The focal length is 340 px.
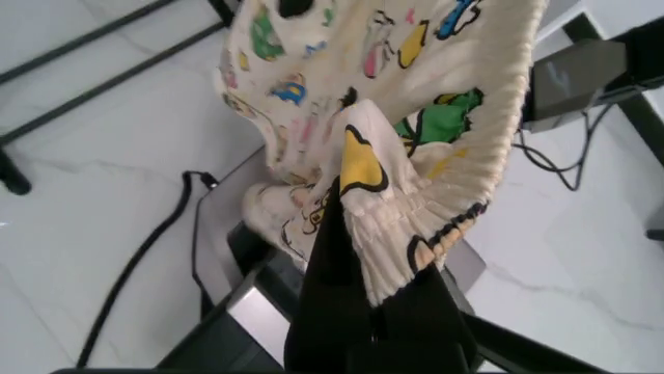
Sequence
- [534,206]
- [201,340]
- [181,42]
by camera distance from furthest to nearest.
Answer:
[534,206], [181,42], [201,340]

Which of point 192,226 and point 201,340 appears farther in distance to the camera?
point 192,226

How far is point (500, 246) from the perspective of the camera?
3.568 feet

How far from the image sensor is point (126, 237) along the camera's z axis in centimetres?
86.7

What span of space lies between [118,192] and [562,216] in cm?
140.5

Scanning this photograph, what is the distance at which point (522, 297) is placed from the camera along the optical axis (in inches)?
42.99

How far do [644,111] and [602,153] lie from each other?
237 millimetres

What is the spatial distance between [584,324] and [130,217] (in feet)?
4.87

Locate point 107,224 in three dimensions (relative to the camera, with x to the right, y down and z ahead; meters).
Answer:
(-0.579, 0.092, 0.861)

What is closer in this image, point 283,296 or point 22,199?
point 283,296

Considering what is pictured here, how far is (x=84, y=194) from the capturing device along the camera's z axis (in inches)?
33.78

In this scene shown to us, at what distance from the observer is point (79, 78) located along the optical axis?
0.90m

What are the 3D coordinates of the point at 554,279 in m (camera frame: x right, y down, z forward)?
(0.760, 0.307, 1.131)

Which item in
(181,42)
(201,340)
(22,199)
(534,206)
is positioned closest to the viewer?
(201,340)

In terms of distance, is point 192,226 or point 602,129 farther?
point 602,129

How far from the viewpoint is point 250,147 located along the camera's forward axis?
3.223ft

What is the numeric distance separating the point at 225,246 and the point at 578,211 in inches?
47.51

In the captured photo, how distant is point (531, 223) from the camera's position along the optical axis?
3.702 feet

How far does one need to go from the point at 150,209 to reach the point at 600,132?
5.110 ft

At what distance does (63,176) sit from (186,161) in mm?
299

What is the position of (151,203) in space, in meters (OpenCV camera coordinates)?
(-0.480, 0.036, 0.896)

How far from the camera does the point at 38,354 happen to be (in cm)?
77.7

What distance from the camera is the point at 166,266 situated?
0.88 metres
